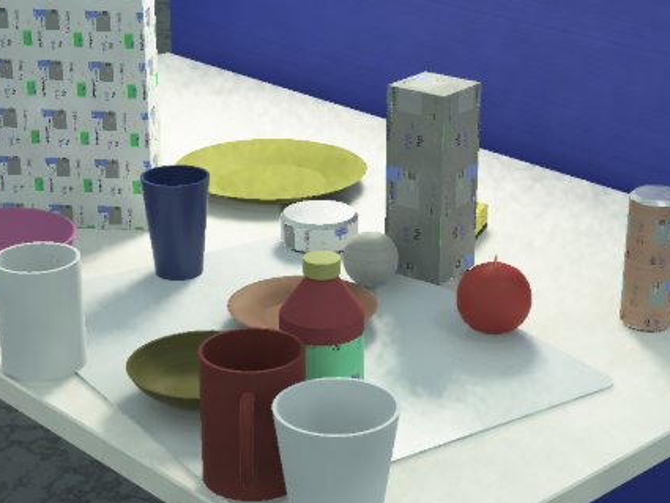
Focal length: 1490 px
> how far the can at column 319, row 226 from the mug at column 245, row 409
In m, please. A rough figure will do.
0.5
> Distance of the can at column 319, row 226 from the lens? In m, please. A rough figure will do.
1.6
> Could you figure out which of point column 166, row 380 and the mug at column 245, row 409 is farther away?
point column 166, row 380
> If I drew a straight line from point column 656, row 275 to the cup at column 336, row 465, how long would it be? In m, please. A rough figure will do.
0.5
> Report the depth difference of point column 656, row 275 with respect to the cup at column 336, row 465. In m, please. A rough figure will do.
0.4
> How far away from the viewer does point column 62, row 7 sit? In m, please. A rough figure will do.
1.6
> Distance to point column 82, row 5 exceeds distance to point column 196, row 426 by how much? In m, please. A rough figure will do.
0.3
